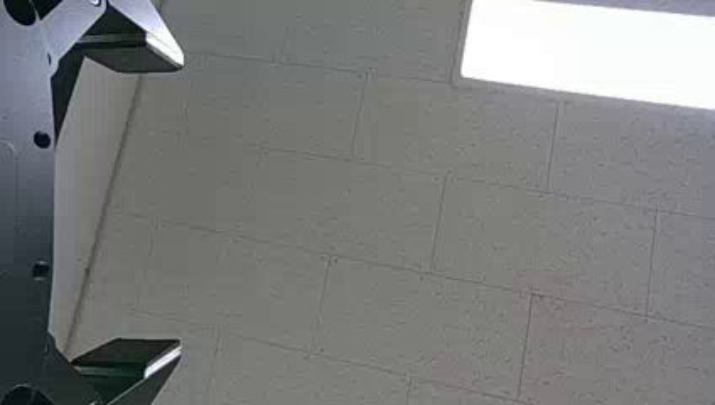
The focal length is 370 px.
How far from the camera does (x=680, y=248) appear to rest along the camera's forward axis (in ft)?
3.303

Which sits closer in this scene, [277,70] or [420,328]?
[420,328]

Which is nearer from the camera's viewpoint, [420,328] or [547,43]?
[420,328]

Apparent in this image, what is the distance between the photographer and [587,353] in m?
0.998

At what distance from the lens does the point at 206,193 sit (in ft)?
3.896

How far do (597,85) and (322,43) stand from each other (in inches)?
34.27

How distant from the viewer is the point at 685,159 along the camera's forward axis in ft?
3.398

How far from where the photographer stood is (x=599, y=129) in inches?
42.30

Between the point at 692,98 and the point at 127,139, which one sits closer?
the point at 692,98

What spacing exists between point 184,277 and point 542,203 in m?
1.124

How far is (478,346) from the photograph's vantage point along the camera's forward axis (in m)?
1.033

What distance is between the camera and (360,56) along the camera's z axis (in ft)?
3.909

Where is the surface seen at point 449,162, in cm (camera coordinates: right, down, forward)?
(27.5, -13.2, 111.3)

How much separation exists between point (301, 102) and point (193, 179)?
43.9 centimetres

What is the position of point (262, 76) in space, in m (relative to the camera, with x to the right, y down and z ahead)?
(-0.326, -0.435, 1.222)

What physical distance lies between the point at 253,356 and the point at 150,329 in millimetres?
351

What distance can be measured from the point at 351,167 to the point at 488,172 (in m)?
0.415

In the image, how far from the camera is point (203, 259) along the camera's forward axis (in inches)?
45.60

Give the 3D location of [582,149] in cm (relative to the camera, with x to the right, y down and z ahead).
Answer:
(66.3, -16.8, 107.3)

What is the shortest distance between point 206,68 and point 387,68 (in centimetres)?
62.2

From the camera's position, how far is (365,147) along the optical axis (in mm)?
1148
